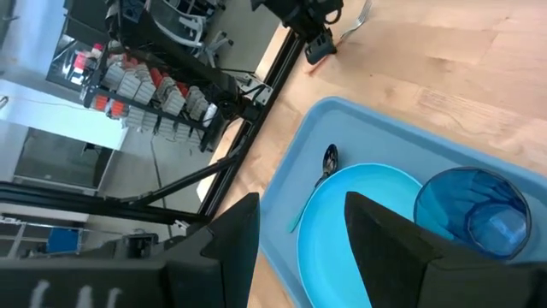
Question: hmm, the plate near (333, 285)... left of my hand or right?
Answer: Right.

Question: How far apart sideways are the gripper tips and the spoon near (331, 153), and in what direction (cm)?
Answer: 9.3 centimetres to the right.

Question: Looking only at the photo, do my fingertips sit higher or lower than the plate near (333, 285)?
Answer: Higher.

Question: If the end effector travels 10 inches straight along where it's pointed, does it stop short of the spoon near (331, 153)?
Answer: Yes.

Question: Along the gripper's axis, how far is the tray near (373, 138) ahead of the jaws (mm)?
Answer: 355 millimetres.

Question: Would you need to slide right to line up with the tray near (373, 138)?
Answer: Yes.

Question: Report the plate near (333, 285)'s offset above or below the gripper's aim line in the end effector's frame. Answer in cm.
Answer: 29.5 centimetres down.

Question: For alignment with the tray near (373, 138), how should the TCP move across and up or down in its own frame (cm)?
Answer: 15.7 centimetres to the right; 8.2 centimetres down.

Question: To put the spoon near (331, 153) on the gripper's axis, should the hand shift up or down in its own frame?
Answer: Down.

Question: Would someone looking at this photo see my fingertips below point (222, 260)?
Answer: No.

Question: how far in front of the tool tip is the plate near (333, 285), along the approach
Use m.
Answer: 0.245 metres.

